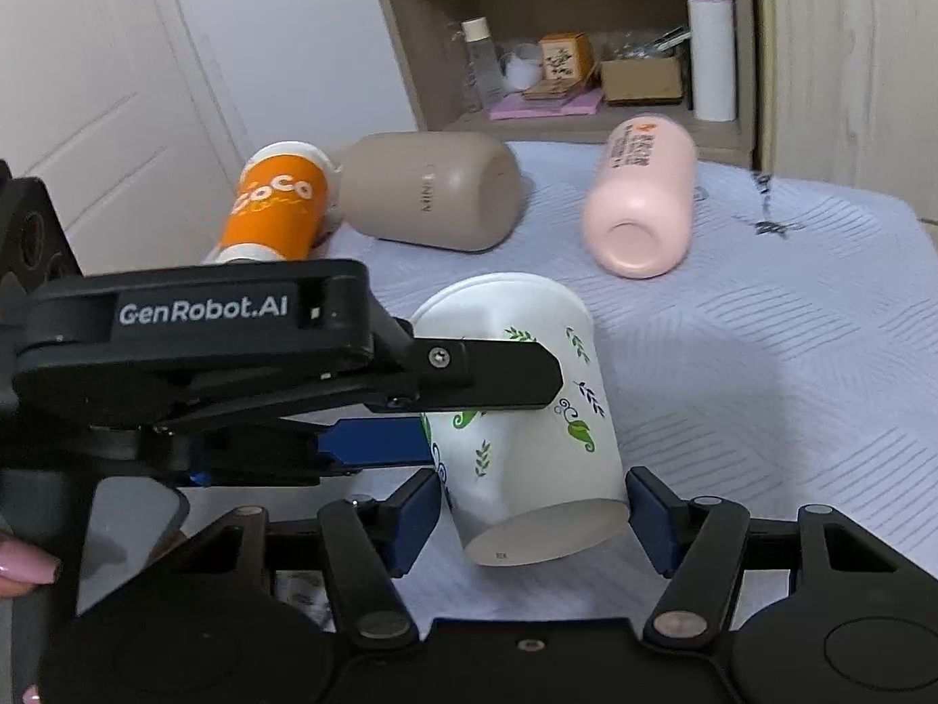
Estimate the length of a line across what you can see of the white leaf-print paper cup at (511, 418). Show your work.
Actual span ≈ 5.2 cm
Edges: (428, 436), (606, 399)
Apparent span = sqrt((606 - 428)^2 + (436 - 399)^2) = 182 px
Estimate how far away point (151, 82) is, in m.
0.898
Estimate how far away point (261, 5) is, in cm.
90.2
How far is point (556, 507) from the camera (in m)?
0.120
